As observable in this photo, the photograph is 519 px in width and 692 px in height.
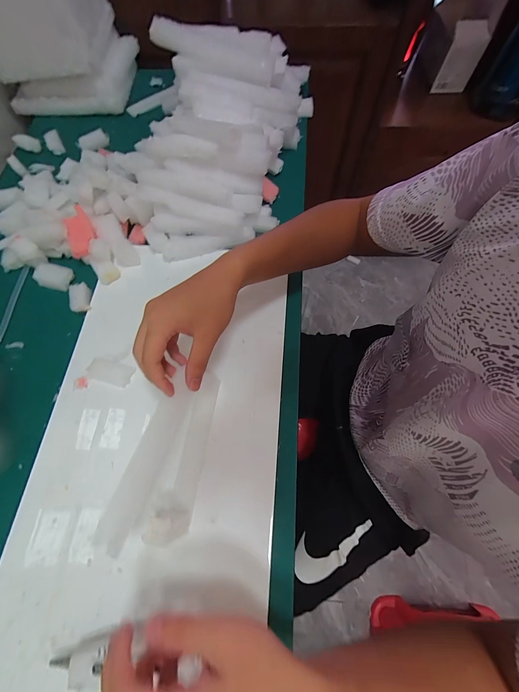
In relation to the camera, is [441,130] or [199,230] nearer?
[199,230]

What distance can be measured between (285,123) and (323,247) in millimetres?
277

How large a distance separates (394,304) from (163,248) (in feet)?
3.44

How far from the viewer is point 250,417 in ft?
1.20

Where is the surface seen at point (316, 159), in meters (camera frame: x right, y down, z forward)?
(0.183, -0.601, 0.907)

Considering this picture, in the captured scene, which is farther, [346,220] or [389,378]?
[389,378]

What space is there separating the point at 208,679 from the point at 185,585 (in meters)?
0.13

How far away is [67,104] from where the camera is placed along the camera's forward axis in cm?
58.1

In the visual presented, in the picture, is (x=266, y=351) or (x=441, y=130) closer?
(x=266, y=351)

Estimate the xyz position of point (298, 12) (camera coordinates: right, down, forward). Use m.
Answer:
(0.084, -0.728, 0.614)

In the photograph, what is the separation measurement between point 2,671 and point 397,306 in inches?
52.46

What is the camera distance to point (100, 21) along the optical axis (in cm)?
57.9

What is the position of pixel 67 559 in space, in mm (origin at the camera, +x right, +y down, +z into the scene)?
(-213, 237, 313)

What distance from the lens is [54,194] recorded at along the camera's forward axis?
1.569 ft

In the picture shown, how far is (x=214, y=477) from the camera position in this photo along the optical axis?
333 millimetres

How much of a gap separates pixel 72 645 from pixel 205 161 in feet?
1.95

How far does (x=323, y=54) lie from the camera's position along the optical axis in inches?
25.00

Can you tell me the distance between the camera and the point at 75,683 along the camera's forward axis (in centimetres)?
25.7

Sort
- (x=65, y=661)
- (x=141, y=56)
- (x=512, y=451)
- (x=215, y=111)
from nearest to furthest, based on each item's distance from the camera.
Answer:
(x=512, y=451) < (x=65, y=661) < (x=215, y=111) < (x=141, y=56)

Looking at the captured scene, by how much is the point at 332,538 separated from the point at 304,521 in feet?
0.15

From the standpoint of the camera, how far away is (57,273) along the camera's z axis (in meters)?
0.44

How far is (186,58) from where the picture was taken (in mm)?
445

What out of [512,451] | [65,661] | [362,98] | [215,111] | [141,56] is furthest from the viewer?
[362,98]
